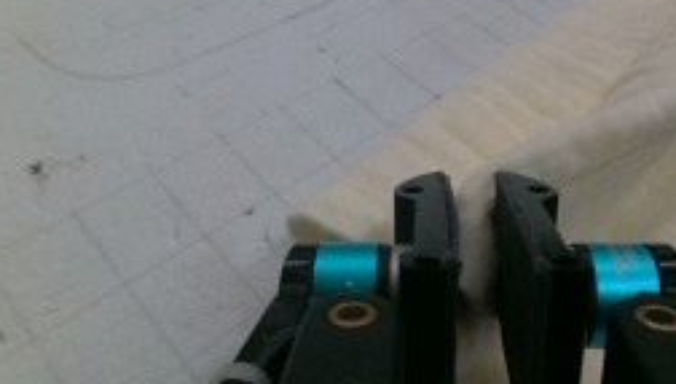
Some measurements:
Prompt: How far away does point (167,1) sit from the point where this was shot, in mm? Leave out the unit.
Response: 200

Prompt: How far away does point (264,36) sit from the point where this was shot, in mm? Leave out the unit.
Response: 191

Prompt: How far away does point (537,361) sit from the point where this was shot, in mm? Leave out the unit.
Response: 75

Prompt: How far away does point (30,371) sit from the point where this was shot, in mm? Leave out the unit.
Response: 122

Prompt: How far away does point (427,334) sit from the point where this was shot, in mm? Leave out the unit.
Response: 76

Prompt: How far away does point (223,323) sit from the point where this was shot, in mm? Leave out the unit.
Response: 129

